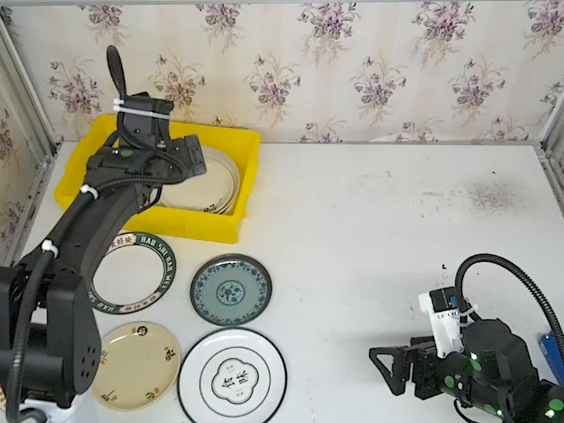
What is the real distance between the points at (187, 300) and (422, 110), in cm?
68.5
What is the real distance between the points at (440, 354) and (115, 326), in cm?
54.9
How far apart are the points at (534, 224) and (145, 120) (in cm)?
82.4
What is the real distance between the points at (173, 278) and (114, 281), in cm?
11.1
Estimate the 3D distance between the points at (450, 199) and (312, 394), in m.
0.523
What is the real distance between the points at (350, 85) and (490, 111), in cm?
34.0
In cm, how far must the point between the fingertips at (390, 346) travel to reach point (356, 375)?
9.3
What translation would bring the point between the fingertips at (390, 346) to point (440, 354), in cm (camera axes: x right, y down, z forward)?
4.9, -1.5, -9.1
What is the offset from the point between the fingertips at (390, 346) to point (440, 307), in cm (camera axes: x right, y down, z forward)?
5.1, -7.8, -9.0
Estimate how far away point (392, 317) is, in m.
0.960
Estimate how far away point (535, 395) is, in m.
0.638
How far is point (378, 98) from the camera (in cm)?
121.7
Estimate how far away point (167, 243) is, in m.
1.046
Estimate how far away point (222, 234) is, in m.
1.055
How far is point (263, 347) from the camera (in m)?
0.906
